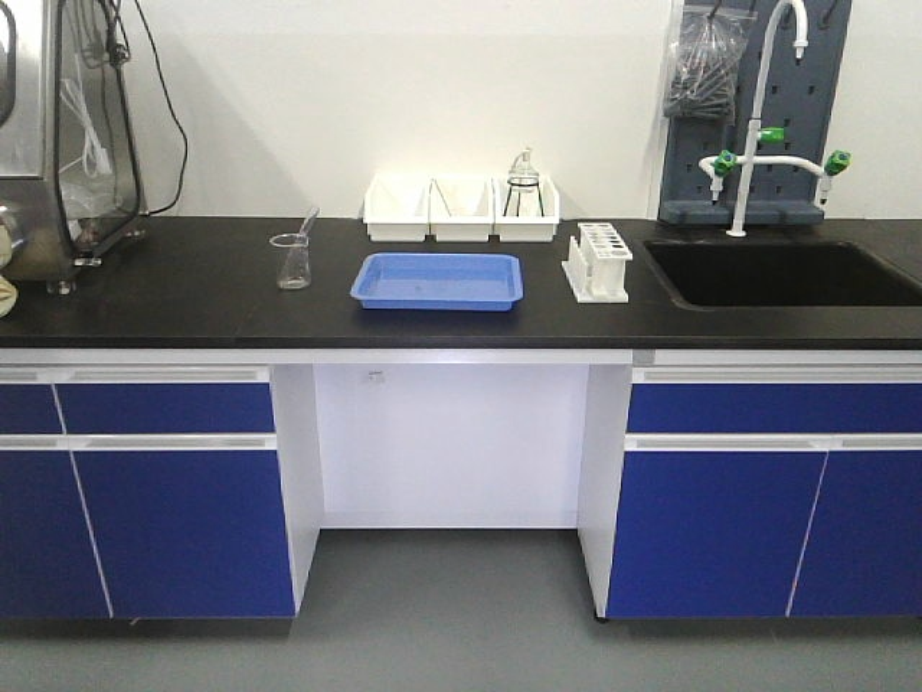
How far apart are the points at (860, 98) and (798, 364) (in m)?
0.875
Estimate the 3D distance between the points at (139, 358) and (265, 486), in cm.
34.9
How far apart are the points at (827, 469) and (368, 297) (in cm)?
95.9
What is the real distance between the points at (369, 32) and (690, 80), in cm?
79.4
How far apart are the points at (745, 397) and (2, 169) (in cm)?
143.4
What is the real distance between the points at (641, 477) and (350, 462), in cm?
74.8
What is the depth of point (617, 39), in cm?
175.2
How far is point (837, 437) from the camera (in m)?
1.362
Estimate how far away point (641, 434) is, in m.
1.358
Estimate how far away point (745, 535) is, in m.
1.473
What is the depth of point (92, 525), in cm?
146.3
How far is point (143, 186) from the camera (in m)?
1.912
